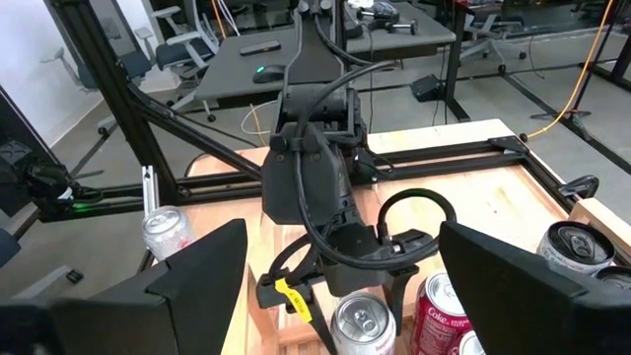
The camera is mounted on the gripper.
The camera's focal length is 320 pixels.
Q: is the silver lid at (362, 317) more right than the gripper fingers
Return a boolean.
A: true
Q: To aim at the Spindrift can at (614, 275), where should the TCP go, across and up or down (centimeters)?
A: Needs 24.9 cm right and 12.4 cm down to point at the Spindrift can at (614, 275).
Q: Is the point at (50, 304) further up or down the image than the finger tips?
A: The point at (50, 304) is further down in the image.
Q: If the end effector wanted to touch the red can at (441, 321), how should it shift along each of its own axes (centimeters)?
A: The move is 10.6 cm right, 18.6 cm down and 14.5 cm forward.
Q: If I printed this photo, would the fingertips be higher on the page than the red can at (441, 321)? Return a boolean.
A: True.
